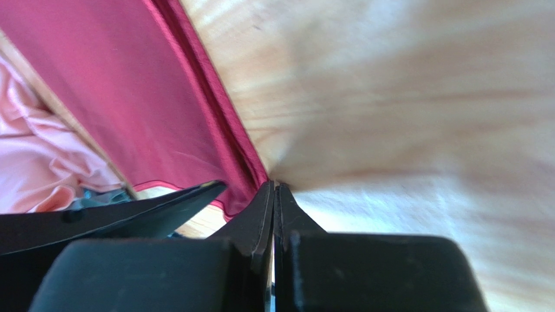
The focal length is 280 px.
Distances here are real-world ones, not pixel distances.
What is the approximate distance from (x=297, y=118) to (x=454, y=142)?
0.053 meters

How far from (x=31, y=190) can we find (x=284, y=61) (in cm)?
50.6

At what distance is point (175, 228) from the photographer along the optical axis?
0.169 meters

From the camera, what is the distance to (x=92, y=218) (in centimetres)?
13.9

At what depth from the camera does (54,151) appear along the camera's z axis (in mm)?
488

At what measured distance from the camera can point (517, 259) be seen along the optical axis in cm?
8.7

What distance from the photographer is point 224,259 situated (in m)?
0.035

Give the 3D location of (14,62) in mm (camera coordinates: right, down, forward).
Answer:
(-389, -139, 416)

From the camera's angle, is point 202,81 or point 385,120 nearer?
point 385,120

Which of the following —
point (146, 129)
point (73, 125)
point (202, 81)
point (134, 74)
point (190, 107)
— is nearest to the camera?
point (202, 81)

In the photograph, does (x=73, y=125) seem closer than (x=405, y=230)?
No

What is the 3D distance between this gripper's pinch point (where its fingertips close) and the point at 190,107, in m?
0.063

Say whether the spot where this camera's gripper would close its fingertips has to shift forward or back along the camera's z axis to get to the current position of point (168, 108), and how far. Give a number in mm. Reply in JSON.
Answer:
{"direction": "forward", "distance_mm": 23}

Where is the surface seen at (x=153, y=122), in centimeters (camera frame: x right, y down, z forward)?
(-8.7, -2.3, 20.0)

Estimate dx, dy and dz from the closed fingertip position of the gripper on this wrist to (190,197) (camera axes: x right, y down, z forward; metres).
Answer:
(-0.048, 0.008, 0.015)

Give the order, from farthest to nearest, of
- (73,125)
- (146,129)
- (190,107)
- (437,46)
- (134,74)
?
(73,125) > (146,129) > (134,74) > (190,107) > (437,46)

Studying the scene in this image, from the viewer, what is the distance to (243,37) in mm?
99

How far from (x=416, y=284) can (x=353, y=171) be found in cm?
8.0

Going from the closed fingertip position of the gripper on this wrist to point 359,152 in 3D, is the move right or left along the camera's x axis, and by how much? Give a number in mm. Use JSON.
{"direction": "right", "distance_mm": 31}

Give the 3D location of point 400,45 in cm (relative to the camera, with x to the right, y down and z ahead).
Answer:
(3.1, -2.7, 6.8)

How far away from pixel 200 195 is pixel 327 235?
145mm

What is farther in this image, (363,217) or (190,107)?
(190,107)

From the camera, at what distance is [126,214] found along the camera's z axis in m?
0.145

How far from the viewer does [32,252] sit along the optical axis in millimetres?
117

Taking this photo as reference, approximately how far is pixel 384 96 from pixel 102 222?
0.458ft

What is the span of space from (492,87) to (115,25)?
0.174 m

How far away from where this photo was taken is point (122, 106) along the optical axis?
22.0cm
